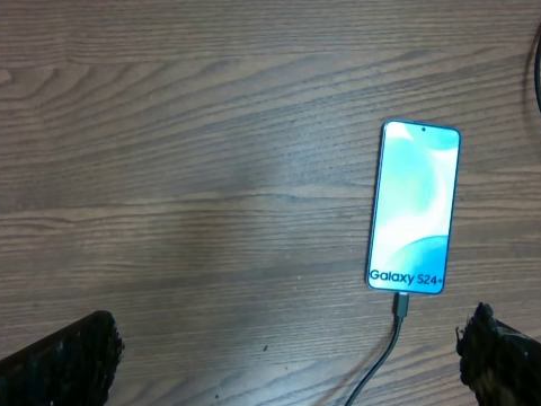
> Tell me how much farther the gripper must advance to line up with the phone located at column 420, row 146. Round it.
Roughly 26 cm.
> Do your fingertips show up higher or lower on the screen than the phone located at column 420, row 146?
Lower.
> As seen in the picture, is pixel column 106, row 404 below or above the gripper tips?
Below.
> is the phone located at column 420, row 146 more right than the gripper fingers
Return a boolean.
True
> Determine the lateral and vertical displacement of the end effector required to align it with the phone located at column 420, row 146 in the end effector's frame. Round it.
Right by 11 cm / down by 3 cm.
